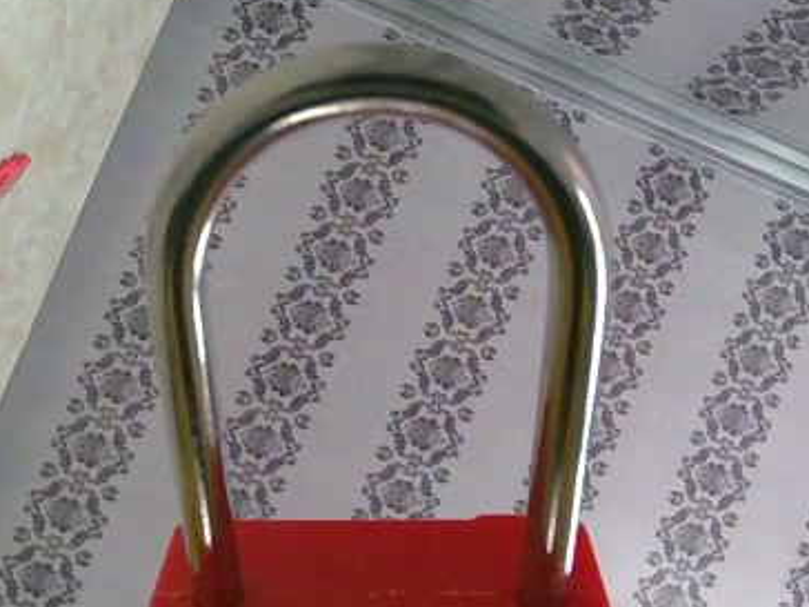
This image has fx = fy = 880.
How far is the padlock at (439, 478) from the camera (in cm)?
7.2
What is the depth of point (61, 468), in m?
0.75
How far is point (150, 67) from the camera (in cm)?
77.0
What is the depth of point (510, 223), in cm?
80.3
